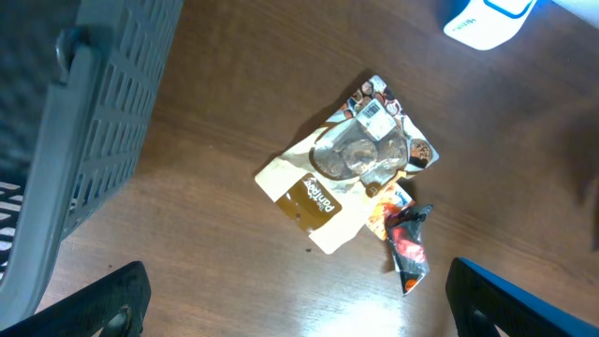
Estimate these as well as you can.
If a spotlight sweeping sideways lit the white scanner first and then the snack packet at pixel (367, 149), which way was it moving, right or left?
left

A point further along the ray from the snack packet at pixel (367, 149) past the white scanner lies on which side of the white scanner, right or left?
right

